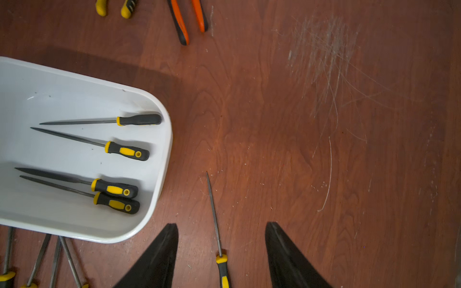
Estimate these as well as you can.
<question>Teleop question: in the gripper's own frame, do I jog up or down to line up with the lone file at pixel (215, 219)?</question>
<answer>down</answer>
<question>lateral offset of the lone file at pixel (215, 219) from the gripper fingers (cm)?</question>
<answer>1.5 cm left</answer>
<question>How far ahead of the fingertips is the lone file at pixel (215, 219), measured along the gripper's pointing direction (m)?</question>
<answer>0.107 m</answer>
